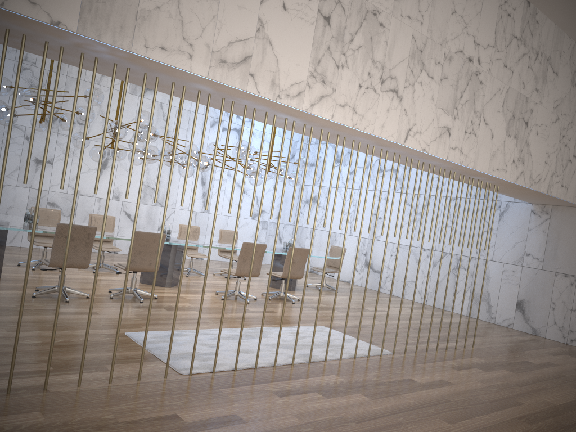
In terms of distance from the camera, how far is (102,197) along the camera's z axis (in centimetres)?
1144

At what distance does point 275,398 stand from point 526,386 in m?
3.30

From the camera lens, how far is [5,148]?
10.9ft

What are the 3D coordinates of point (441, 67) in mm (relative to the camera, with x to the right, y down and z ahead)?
(1797, -1732, 5828)

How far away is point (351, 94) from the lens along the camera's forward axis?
493 centimetres

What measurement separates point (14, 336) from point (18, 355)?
58 cm

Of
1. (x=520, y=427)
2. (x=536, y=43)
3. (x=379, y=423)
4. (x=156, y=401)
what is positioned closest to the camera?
(x=156, y=401)

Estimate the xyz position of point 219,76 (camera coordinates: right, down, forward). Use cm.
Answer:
(-55, -111, 398)

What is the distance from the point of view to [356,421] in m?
3.96

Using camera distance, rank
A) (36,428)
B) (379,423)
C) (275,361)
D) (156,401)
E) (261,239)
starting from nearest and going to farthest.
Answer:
(36,428) → (156,401) → (379,423) → (275,361) → (261,239)

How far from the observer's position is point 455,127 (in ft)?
20.1

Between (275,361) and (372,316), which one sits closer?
(275,361)

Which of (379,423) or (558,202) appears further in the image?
(558,202)

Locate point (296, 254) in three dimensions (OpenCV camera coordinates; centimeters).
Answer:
(14, 68, 882)

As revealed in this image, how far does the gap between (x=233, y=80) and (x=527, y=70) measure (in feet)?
16.5

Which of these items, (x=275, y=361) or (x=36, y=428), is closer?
(x=36, y=428)

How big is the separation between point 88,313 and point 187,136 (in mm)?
7372

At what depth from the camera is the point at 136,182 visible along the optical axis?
1191 centimetres

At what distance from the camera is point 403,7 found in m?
5.30

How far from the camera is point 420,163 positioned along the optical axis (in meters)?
6.79

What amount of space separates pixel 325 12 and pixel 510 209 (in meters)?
7.13

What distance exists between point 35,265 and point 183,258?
518cm

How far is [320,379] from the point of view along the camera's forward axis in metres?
4.86
